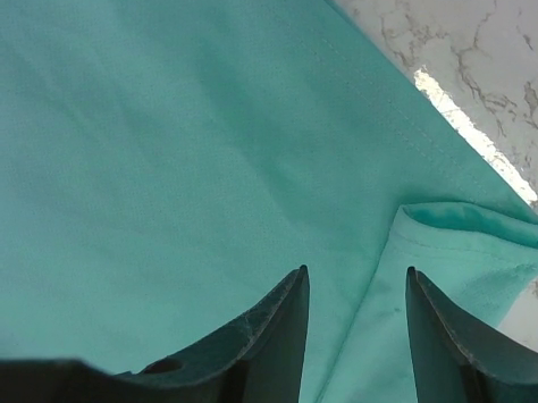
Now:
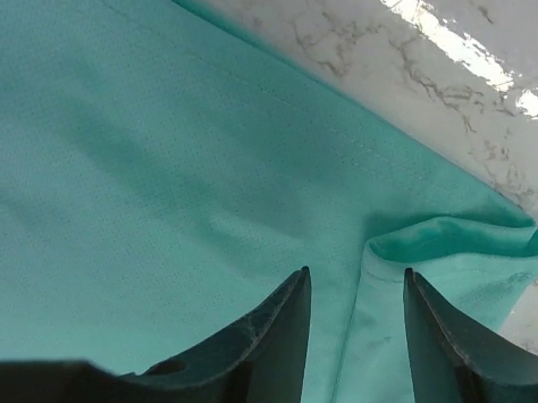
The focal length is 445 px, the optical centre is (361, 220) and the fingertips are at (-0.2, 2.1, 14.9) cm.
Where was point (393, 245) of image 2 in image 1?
[422, 213]
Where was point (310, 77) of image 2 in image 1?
[385, 62]
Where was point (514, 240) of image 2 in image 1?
[526, 233]
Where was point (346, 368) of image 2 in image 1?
[352, 339]
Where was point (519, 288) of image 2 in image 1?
[524, 280]
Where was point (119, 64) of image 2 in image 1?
[248, 18]
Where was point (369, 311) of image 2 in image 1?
[387, 278]
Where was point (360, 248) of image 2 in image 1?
[391, 216]
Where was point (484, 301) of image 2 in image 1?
[491, 287]
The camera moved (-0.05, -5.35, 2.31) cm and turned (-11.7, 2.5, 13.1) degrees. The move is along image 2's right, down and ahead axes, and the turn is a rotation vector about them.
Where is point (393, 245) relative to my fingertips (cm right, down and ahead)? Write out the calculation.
Match in image 1: (422, 213)
Lens distortion: small
Corrected for the turn = (422, 213) rotated by (11.7, -2.5, -13.1) degrees = (390, 110)
Disparity in y = 110 - 245 = -135 px
Pixels from centre = 110 - 220 = -110 px
Depth = (focal length × move down - pixels from centre × move ahead) / disparity = (445 × (-5.35) - (-110) × 2.31) / (-135) = (-2380.75 - (-254.1)) / (-135) = -2126.65 / (-135) = 15.8 cm
Right of the camera = (x - centre x) × depth / focal length = (393 - 361) × 15.8 / 445 = 1.1 cm
Down from the camera = (y - centre y) × depth / focal length = (245 - 220) × 15.8 / 445 = 0.9 cm
From the fingertips = (right, down, depth) - fingertips = (1.1, 0.9, 15.8) - (-0.2, 2.1, 14.9) = (1.3, -1.2, 0.9) cm
Between the fingers? maybe
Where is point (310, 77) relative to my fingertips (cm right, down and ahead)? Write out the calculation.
Match in image 1: (385, 62)
Lens distortion: small
Corrected for the turn = (385, 62) rotated by (11.7, -2.5, -13.1) degrees = (316, -49)
Disparity in y = -49 - 77 = -126 px
Pixels from centre = -49 - 220 = -269 px
Depth = (focal length × move down - pixels from centre × move ahead) / disparity = (445 × (-5.35) - (-269) × 2.31) / (-126) = (-2380.75 - (-621.39)) / (-126) = -1759.36 / (-126) = 14.0 cm
Right of the camera = (x - centre x) × depth / focal length = (310 - 361) × 14.0 / 445 = -1.6 cm
Down from the camera = (y - centre y) × depth / focal length = (77 - 220) × 14.0 / 445 = -4.5 cm
From the fingertips = (right, down, depth) - fingertips = (-1.6, -4.5, 14.0) - (-0.2, 2.1, 14.9) = (-1.4, -6.6, -0.9) cm
Between the fingers? no
